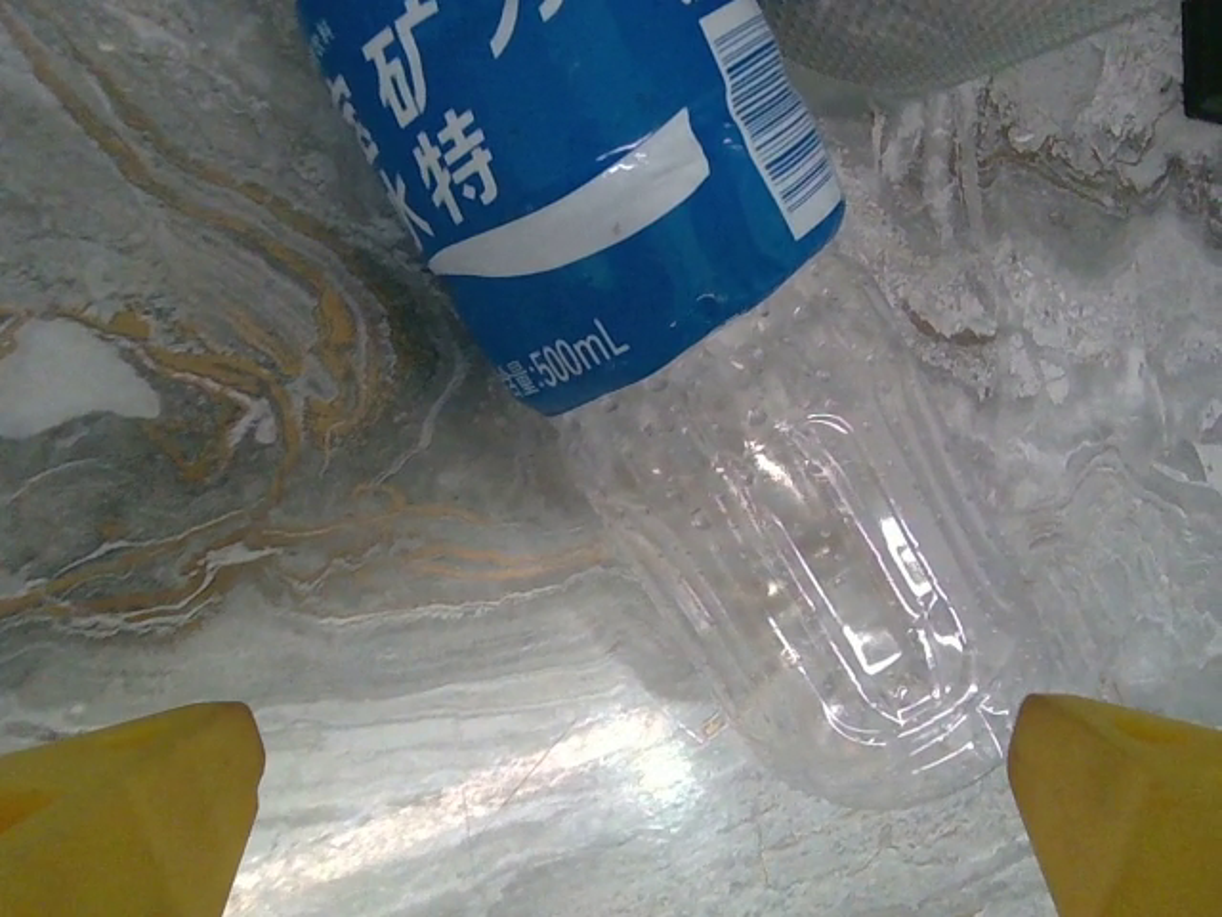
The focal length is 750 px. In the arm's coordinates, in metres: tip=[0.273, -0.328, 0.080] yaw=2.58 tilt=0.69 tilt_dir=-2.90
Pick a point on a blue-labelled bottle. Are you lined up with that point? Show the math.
Blue-labelled bottle: at (632, 287)
Going straight down, the gripper lands at: (472, 646)
Error right in the picture ~ 0.003 m
Error up in the picture ~ 0.059 m
Picture right, in the arm's axes = (cos(yaw), sin(yaw)) = (cos(2.58), sin(2.58)) = (-0.846, 0.533)
Picture up, in the arm's axes = (-sin(yaw), cos(yaw)) = (-0.533, -0.846)
Move = error right * picture right + error up * picture up = 0.003 * (-0.846, 0.533) + 0.059 * (-0.533, -0.846) = (-0.034, -0.048) m
Target = tip + move = (0.273, -0.328) + (-0.034, -0.048) = (0.239, -0.376) m
Distance to move = sqrt((-0.034)**2 + (-0.048)**2) = 0.059 m
Lined up (within 0.02 m)? 0.059 >= 0.02, so no
